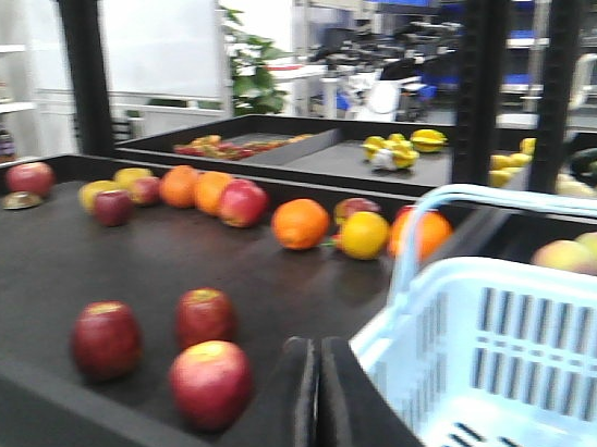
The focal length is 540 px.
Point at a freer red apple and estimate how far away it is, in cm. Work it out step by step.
Pixel: (206, 315)
Edge pixels: (176, 322), (234, 310)
Apparent size = √((234 - 176)² + (322 - 310)²) = 59 px
Actual size ≈ 6.7 cm
Distance from the camera = focal length · actual size / apparent size = 540 · 6.7 / 59 = 61.3 cm
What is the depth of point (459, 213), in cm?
95.5
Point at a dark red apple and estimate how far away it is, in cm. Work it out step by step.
Pixel: (211, 380)
Edge pixels: (174, 397), (250, 374)
Apparent size = √((250 - 174)² + (397 - 374)²) = 79 px
Actual size ≈ 7.2 cm
Distance from the camera = focal length · actual size / apparent size = 540 · 7.2 / 79 = 49.2 cm
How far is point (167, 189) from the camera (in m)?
1.182
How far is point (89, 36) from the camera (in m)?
1.391
